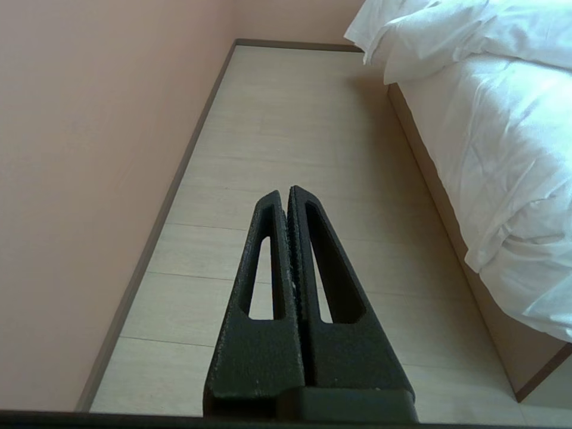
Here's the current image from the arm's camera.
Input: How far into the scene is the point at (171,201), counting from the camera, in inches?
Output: Roughly 46.6 in.
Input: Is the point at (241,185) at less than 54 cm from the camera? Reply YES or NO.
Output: NO
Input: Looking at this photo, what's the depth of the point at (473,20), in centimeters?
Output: 79.0 cm from the camera.
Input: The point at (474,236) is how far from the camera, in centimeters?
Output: Its depth is about 66.8 cm.
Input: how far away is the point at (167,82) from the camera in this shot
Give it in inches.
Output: I'd estimate 42.4 in.
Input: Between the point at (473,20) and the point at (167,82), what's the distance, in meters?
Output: Roughly 0.761 m.
